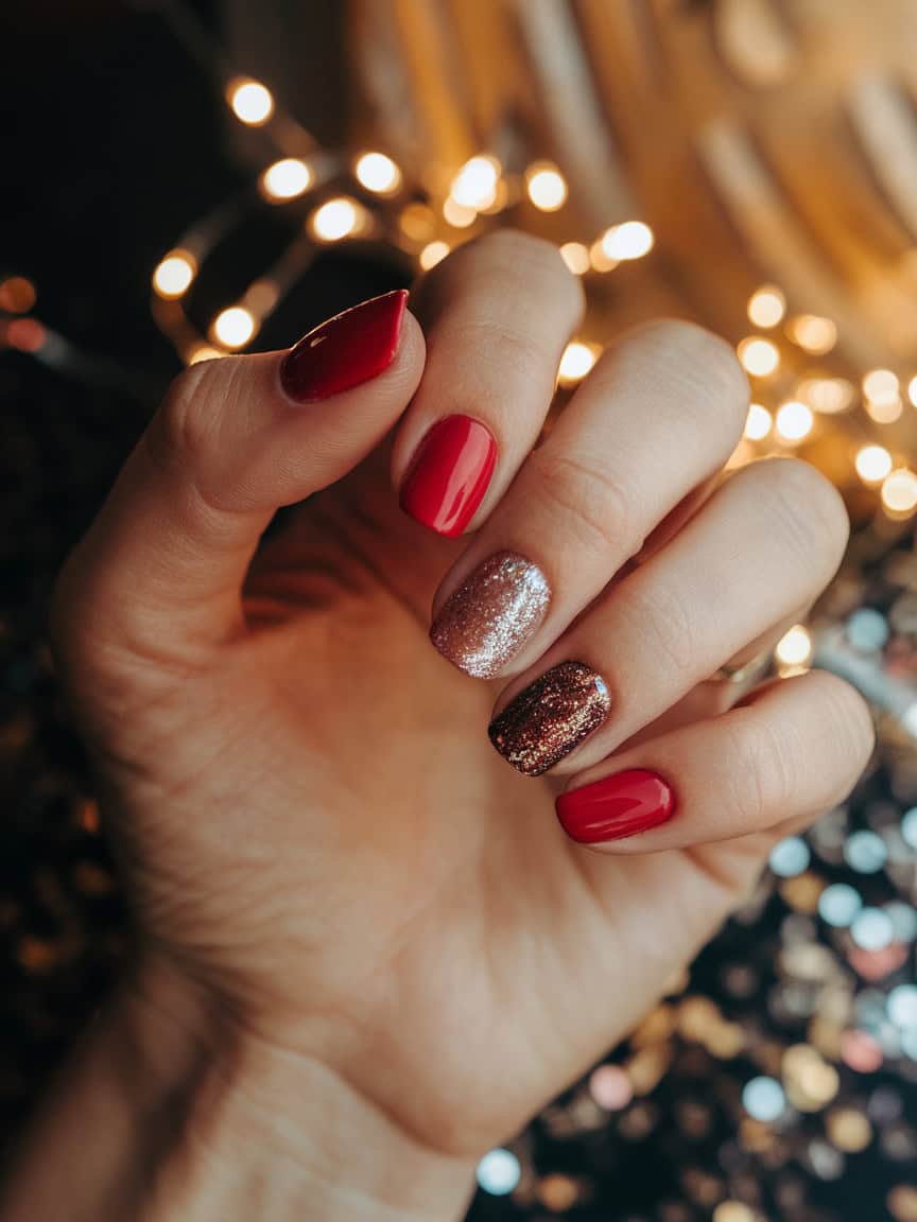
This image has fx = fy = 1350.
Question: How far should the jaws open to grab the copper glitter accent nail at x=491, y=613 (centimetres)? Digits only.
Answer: 0.9

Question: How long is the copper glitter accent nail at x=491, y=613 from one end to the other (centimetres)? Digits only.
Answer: 1.4

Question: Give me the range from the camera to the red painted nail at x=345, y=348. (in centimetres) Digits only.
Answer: 13.5

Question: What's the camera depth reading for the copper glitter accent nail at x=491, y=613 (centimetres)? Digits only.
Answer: 14.5

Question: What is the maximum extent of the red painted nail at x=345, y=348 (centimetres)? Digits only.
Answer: 1.5

